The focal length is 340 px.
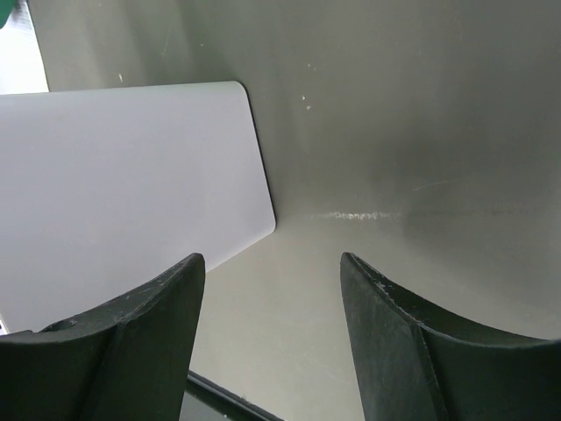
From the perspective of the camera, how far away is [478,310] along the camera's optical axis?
0.146 metres

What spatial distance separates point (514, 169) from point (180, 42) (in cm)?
19.4

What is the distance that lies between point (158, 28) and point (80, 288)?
0.580ft

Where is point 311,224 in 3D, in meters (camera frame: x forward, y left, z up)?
(0.192, -0.017, -0.006)

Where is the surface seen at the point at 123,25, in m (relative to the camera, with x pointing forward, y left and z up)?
(0.245, 0.114, 0.135)

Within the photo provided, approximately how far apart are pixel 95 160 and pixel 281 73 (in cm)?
9.6

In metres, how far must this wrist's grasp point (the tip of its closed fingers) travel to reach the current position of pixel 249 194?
0.052

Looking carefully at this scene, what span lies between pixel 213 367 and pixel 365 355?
0.275 metres

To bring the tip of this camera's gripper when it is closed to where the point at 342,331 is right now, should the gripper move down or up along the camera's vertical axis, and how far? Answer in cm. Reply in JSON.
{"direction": "down", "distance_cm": 5.1}

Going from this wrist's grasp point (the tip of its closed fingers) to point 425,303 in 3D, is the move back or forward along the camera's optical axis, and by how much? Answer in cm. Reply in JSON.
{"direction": "back", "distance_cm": 5.8}

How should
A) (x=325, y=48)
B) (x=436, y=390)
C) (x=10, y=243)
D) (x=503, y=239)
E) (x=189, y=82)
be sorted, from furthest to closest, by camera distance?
(x=189, y=82)
(x=325, y=48)
(x=503, y=239)
(x=10, y=243)
(x=436, y=390)

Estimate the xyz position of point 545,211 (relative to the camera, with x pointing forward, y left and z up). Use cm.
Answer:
(11.8, -9.3, 0.1)

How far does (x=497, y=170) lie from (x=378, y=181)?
0.048m

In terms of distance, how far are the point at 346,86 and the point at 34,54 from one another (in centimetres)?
38.6

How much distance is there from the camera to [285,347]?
0.819 feet

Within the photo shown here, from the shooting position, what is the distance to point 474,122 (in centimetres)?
12.3

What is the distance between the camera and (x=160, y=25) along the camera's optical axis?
21.8cm

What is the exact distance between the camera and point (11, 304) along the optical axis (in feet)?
0.349

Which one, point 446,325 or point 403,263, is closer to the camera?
point 446,325

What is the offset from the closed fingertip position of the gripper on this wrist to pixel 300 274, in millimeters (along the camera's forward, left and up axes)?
(63, -16, -18)

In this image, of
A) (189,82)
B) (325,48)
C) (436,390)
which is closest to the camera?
(436,390)

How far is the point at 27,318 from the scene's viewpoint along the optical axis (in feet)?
0.360

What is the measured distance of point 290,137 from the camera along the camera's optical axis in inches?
7.11

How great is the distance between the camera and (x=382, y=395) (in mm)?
91

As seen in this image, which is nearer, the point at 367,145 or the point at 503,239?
the point at 503,239

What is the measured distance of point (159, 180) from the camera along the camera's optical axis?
5.76 inches
